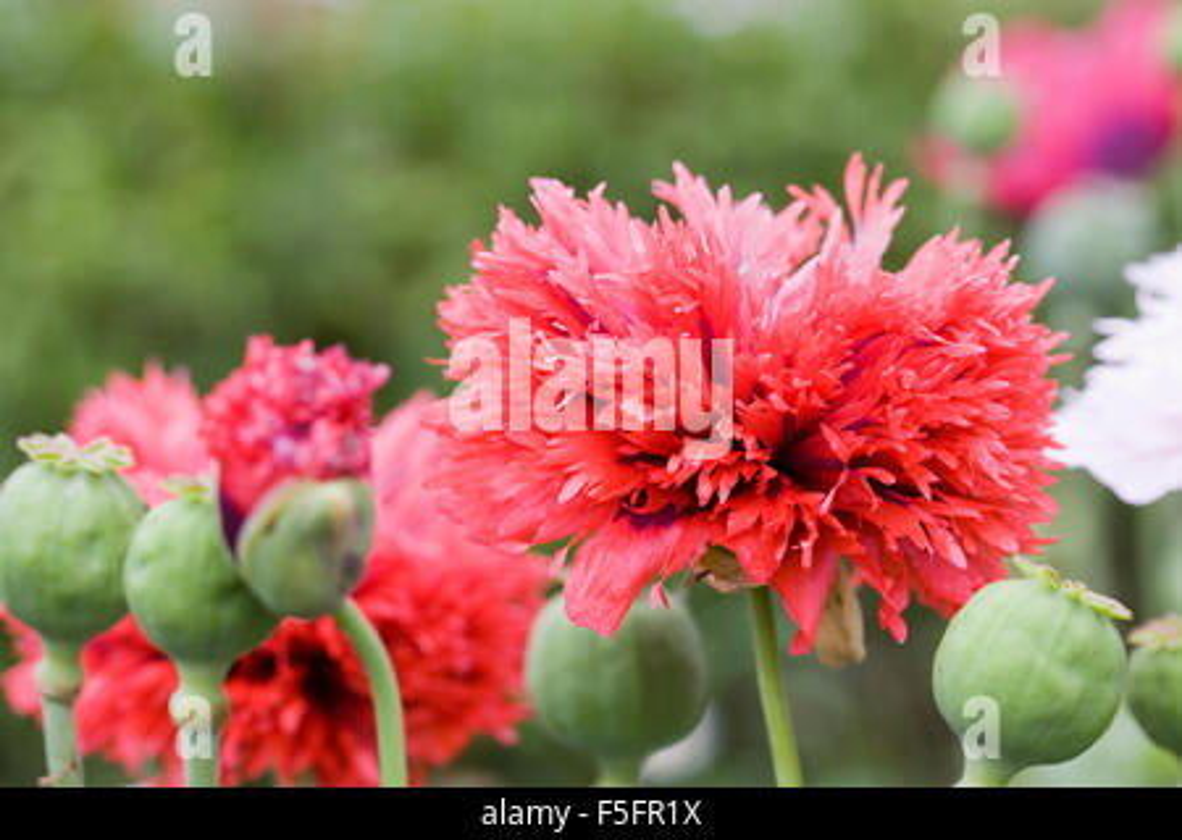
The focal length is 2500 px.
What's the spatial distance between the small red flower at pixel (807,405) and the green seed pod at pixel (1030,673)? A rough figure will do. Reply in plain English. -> As the crow flies, the small red flower at pixel (807,405) to the green seed pod at pixel (1030,673) is 2 inches.
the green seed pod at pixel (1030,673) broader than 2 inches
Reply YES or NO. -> NO
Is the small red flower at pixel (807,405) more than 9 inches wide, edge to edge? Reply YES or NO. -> NO
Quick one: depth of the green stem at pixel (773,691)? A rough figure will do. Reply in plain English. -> Judging by eye, the green stem at pixel (773,691) is 16 inches from the camera.
